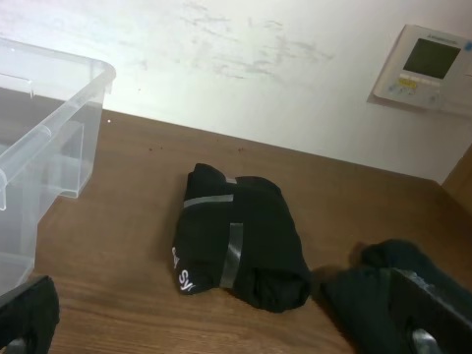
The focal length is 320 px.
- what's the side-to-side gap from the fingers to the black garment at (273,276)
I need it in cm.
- Right 5.8 centimeters
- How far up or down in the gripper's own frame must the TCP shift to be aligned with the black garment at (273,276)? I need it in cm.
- Down 13.0 centimeters
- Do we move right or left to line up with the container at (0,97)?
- Left
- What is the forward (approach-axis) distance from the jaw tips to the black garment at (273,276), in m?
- 0.151 meters
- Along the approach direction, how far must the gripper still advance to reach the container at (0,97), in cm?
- 32.4 centimeters
